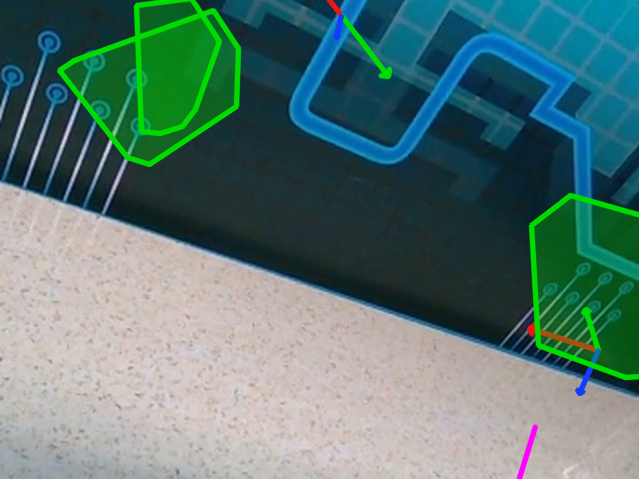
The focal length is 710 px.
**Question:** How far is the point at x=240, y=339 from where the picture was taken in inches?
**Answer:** 23.7

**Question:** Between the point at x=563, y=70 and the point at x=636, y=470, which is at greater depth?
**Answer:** point at x=636, y=470

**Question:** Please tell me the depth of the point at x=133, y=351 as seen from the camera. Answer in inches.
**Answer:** 20.6

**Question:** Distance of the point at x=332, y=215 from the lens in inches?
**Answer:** 28.5

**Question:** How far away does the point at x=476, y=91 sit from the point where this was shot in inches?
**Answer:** 26.6

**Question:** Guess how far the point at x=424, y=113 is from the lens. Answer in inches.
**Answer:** 26.6

